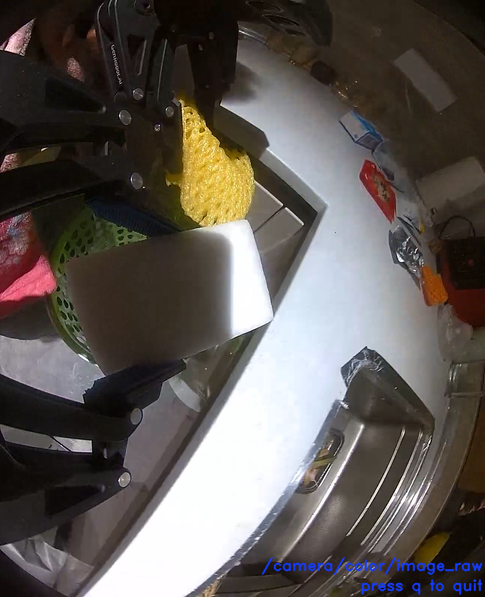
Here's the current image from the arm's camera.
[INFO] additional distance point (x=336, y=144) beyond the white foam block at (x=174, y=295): 0.183 m
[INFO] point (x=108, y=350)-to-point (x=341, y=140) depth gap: 0.214 m
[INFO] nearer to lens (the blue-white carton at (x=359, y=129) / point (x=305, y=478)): the blue-white carton at (x=359, y=129)
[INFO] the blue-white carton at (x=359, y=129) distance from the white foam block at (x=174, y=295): 0.460 m
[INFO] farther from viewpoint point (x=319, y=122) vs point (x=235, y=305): point (x=319, y=122)
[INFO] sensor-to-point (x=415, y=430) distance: 0.318 m
